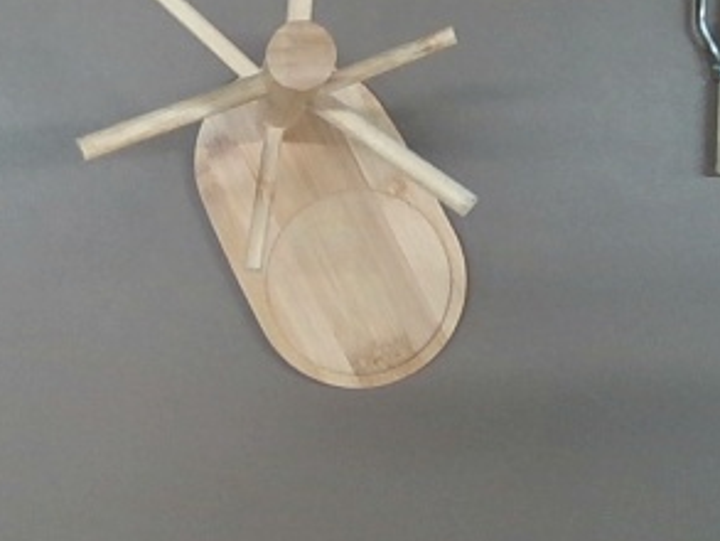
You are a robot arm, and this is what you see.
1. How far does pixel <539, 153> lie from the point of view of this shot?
Around 639 mm.
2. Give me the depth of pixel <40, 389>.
Around 605 mm.
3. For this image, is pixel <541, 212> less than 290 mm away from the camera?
No.
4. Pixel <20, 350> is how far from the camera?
Around 602 mm.
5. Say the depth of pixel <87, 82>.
Around 596 mm.
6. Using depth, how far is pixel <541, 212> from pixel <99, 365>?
Around 305 mm.
